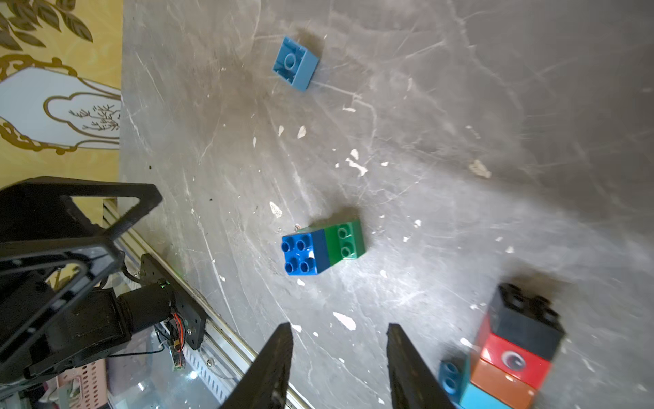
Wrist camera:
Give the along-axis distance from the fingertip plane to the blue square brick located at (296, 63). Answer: 7 in.
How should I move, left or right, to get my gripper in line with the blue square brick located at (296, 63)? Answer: Left.
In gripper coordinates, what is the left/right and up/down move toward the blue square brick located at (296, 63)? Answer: 2 in to the left, 4 in up.
